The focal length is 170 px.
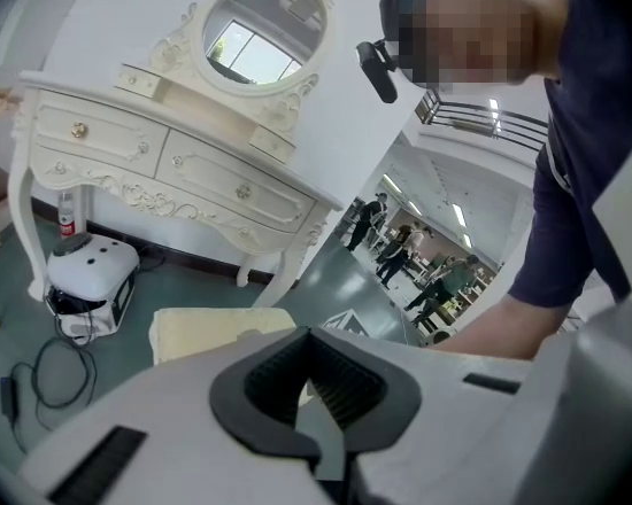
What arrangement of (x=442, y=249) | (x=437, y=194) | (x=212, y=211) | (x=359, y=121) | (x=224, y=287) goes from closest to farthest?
(x=212, y=211)
(x=359, y=121)
(x=224, y=287)
(x=437, y=194)
(x=442, y=249)

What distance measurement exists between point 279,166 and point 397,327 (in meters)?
2.196

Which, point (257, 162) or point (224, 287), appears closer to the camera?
point (257, 162)

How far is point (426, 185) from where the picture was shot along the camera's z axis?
13.480 feet

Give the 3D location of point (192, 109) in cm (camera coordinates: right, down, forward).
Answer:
(-44.0, -51.1, 42.1)

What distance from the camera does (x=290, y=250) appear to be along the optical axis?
0.553 meters

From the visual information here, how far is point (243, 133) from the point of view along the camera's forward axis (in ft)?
1.691

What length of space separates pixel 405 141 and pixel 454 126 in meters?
1.045

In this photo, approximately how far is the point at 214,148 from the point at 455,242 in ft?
23.698

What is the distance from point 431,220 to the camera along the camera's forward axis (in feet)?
18.387

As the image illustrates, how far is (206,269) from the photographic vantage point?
0.929 m

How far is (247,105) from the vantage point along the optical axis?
1.686 feet

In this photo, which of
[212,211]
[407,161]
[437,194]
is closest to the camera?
[212,211]

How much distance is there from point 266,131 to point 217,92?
25.9cm

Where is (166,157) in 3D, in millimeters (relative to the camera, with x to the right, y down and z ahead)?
(-317, -199, 265)

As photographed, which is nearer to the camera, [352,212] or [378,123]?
[378,123]

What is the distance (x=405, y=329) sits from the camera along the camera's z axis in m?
1.981

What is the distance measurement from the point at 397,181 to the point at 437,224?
2.257 meters

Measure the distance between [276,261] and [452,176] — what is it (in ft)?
13.021

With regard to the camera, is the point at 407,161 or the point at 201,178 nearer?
the point at 201,178

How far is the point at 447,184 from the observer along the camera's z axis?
335.8cm

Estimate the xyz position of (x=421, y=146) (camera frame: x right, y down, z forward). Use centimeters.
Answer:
(195.7, -193.2, 261.0)

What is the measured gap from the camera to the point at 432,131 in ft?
7.764
